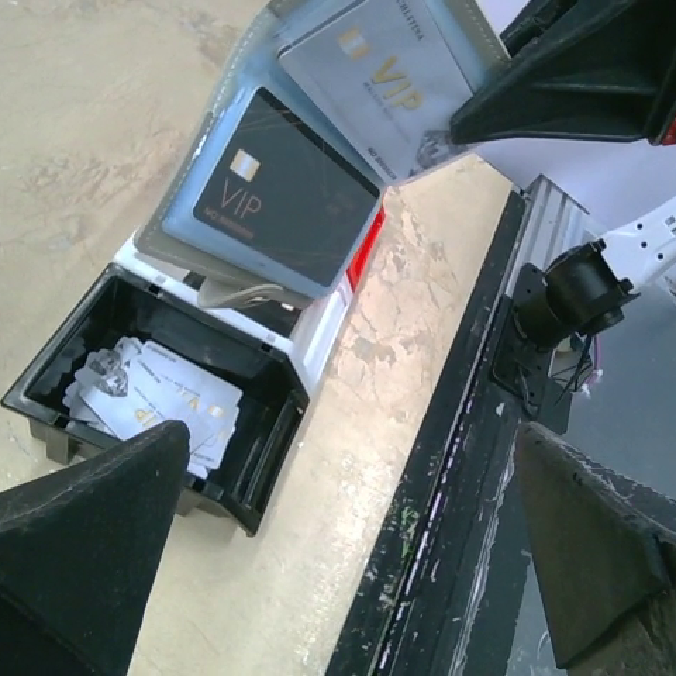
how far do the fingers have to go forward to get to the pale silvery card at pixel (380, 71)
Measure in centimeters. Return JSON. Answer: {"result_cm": 13.0}
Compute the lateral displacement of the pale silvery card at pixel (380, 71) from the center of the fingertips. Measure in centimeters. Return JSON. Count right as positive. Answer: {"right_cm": 0.8}
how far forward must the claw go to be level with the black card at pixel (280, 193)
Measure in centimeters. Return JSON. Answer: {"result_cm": 11.2}
